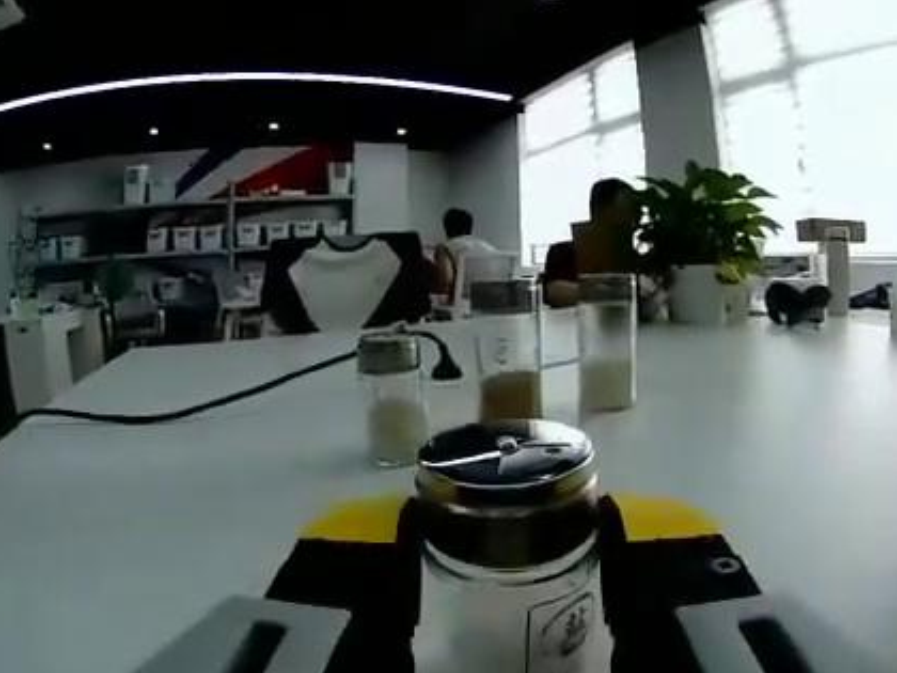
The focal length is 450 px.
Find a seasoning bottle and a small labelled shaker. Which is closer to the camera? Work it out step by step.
Seasoning bottle: pixel (607, 323), depth ~ 38.2 cm
Small labelled shaker: pixel (387, 355), depth ~ 28.0 cm
Comparison: 28.0 < 38.2
Closer: small labelled shaker
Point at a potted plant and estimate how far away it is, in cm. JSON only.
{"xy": [701, 229], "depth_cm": 90.0}
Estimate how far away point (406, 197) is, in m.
5.183
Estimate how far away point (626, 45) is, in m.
3.003
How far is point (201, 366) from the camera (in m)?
0.597
